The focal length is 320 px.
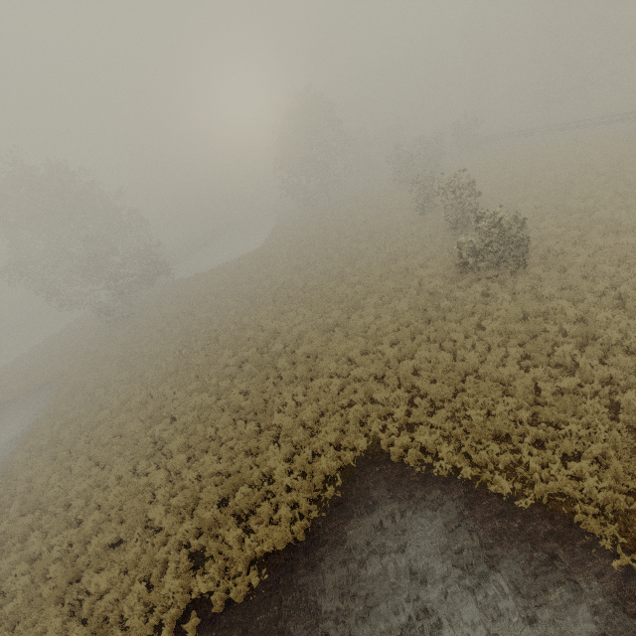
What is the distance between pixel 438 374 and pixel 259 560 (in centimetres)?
787

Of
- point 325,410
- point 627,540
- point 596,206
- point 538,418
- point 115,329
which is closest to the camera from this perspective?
point 627,540

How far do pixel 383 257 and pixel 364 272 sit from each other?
202cm

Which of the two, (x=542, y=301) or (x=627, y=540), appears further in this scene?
(x=542, y=301)

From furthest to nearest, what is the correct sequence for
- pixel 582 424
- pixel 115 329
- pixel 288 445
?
pixel 115 329 → pixel 288 445 → pixel 582 424

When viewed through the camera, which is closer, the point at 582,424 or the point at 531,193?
the point at 582,424

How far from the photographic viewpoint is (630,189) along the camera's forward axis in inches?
643

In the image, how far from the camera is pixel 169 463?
13047 mm

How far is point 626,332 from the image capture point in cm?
966

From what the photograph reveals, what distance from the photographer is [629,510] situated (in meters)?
6.56

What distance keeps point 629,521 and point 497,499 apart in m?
2.34

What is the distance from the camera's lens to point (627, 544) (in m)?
6.17

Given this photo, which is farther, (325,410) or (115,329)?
(115,329)

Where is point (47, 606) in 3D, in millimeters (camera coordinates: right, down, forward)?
(-8276, 8823, 9719)

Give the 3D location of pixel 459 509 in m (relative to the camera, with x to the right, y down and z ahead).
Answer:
(3.49, 4.72, 7.84)

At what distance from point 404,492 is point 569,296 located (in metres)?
9.38

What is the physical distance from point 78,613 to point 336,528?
26.8ft

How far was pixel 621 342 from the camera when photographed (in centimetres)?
958

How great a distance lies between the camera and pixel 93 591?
9352 mm

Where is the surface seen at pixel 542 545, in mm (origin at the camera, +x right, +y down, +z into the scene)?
(4715, 4778, 6691)
